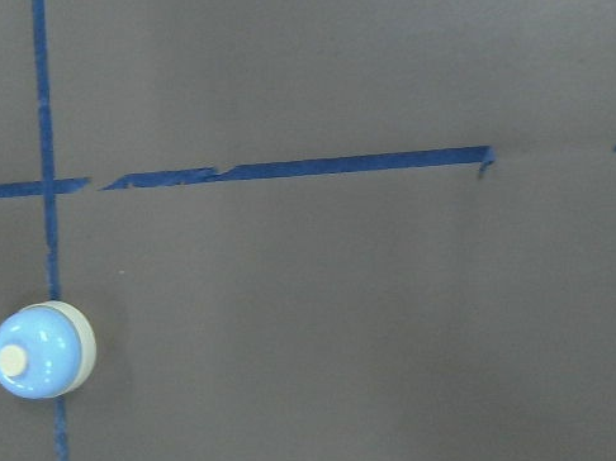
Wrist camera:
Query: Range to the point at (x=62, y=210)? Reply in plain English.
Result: I'd say 42.2 centimeters.
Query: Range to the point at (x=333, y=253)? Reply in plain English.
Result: I'd say 38.0 centimeters.
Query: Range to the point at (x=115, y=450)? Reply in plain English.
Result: I'd say 41.4 centimeters.
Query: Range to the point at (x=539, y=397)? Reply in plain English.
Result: I'd say 35.2 centimeters.
